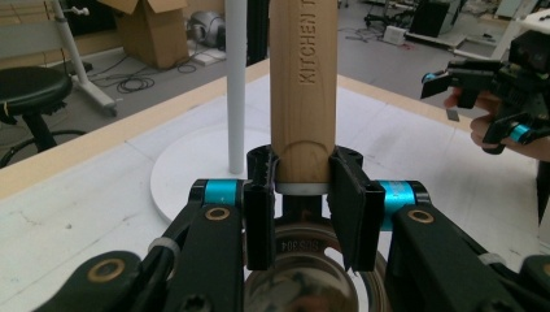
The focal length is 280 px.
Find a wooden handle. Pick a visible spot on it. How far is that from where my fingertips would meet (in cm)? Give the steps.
Where the fingertips would meet: at (299, 174), depth ≈ 11.4 cm
Wooden handle: at (302, 18), depth ≈ 8.3 cm
Forward = object depth - fingertip depth = 8.3 - 11.4 = -3.1 cm
Right of the fingertips ≈ -0.1 cm
Down from the fingertips ≈ -4.8 cm
Straight-line distance = √(forward² + right² + down²) = √((-3.1)² + (-0.1)² + (-4.8)²) = 5.7 cm
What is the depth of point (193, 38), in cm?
237.8
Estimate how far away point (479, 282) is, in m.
0.05
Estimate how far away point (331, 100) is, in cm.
8.5
